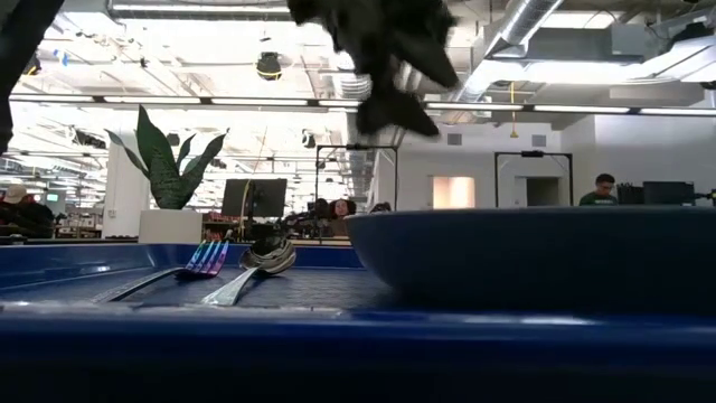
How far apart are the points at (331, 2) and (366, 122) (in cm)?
12.1
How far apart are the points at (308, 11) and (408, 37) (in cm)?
16.5
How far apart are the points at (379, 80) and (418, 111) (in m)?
0.056
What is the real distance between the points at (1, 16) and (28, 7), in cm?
2.5
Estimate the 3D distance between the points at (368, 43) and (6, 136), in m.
0.407
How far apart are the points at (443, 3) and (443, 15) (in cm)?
1.6
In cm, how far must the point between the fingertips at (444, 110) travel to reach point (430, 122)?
3.0
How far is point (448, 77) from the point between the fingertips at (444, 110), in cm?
3.3
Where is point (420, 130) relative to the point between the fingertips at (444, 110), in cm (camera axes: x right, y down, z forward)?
-1.6, 1.2, 2.8
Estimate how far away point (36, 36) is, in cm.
39.8
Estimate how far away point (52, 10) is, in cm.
40.1
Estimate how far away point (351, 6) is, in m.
0.346
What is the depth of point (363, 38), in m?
0.330
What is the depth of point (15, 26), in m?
0.375
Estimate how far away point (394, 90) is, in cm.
38.0
